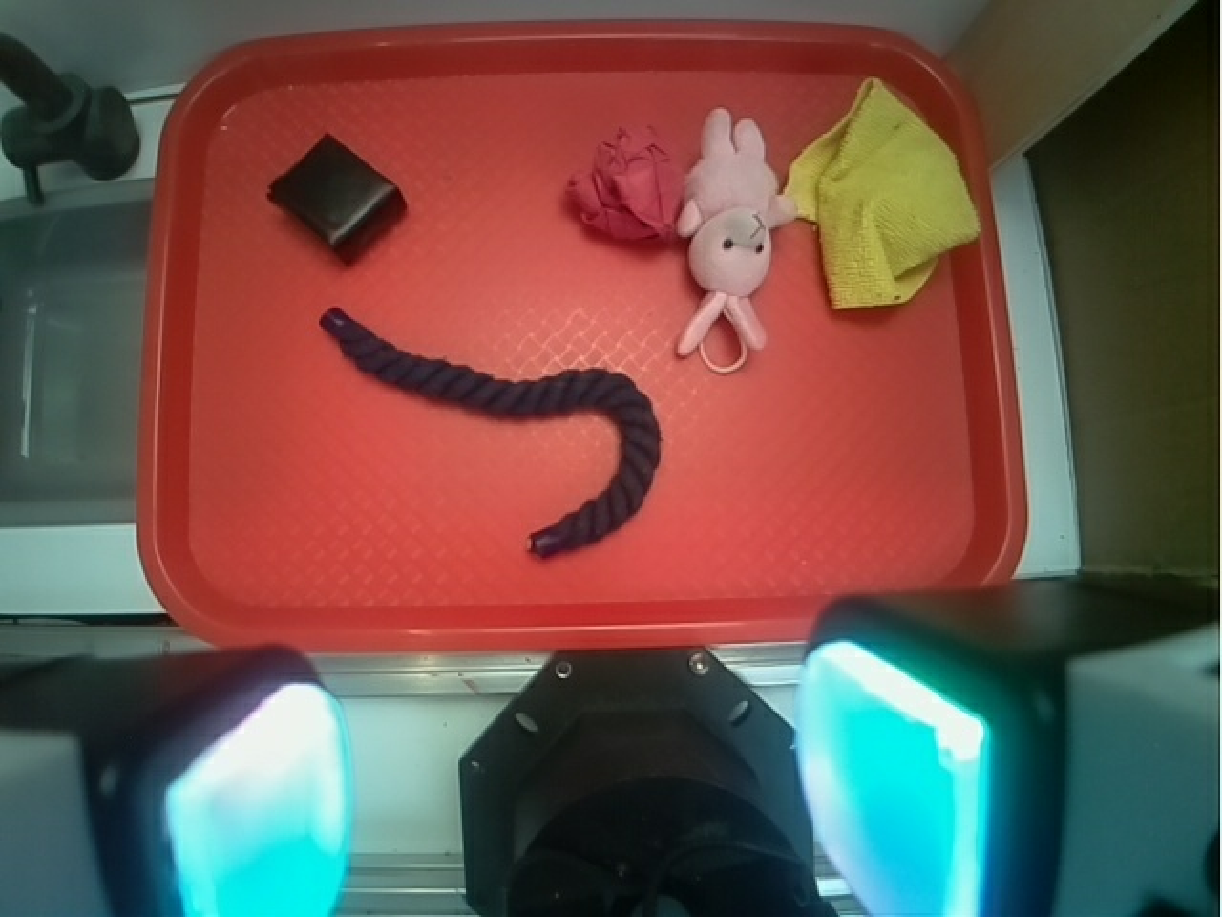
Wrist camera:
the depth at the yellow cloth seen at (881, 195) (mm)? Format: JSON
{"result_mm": 276}
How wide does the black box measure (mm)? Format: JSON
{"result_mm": 49}
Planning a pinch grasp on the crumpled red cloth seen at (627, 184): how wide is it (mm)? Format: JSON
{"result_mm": 51}
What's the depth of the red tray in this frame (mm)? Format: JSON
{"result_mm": 286}
